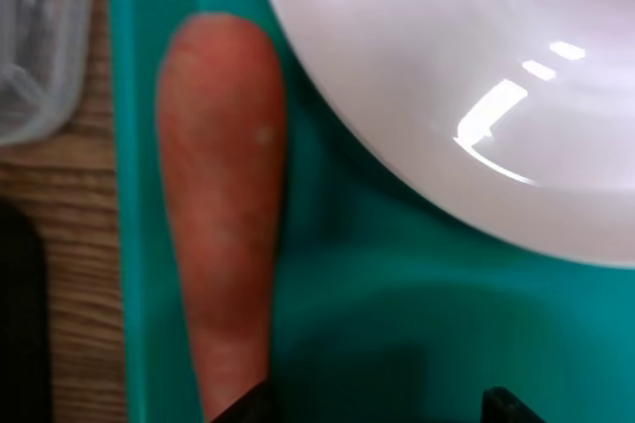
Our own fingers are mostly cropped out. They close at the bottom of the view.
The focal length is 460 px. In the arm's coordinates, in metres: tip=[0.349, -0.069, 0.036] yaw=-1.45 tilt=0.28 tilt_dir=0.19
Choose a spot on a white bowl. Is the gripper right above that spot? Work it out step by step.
White bowl: at (603, 120)
Where the gripper would land: (383, 334)
Offset right in the image ≈ 0.057 m
Offset up in the image ≈ 0.063 m
Image right, in the arm's axes = (cos(yaw), sin(yaw)) = (cos(-1.45), sin(-1.45)) = (0.121, -0.993)
Image up, in the arm's axes = (-sin(yaw), cos(yaw)) = (0.993, 0.121)
Move = offset right × image right + offset up × image up = 0.057 × (0.121, -0.993) + 0.063 × (0.993, 0.121) = (0.069, -0.049) m
New position = tip + move = (0.349, -0.069) + (0.069, -0.049) = (0.418, -0.118) m
Distance to move = √(0.069² + (-0.049)²) = 0.085 m
Lined up (within 0.02 m)? 0.085 ≥ 0.02, so no
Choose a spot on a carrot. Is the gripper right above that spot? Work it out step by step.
Carrot: at (219, 102)
Where the gripper would land: (383, 334)
Offset right in the image ≈ -0.037 m
Offset up in the image ≈ 0.064 m
Image right, in the arm's axes = (cos(yaw), sin(yaw)) = (cos(-1.45), sin(-1.45)) = (0.121, -0.993)
Image up, in the arm's axes = (-sin(yaw), cos(yaw)) = (0.993, 0.121)
Move = offset right × image right + offset up × image up = -0.037 × (0.121, -0.993) + 0.064 × (0.993, 0.121) = (0.059, 0.044) m
New position = tip + move = (0.349, -0.069) + (0.059, 0.044) = (0.408, -0.025) m
Distance to move = √(0.059² + 0.044²) = 0.074 m
Lined up (within 0.02 m)? 0.074 ≥ 0.02, so no
